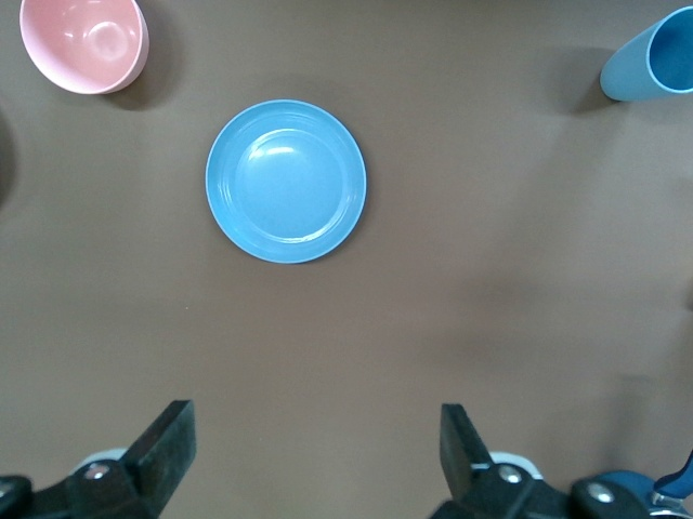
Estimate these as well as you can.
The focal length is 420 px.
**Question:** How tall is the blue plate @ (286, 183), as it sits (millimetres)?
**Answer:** Around 16 mm.

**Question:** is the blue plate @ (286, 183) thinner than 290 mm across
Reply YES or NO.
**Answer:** YES.

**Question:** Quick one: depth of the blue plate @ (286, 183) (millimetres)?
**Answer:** Around 535 mm.

